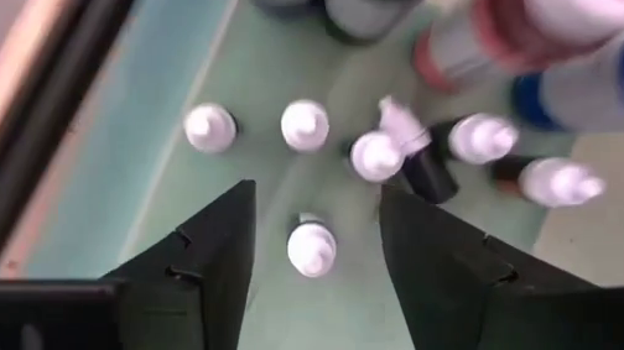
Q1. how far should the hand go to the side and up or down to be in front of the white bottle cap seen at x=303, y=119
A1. left by 0.5 centimeters and up by 1.3 centimeters

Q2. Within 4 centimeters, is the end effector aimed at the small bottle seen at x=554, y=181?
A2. no

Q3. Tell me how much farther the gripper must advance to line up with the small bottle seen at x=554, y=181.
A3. 3.2 centimeters

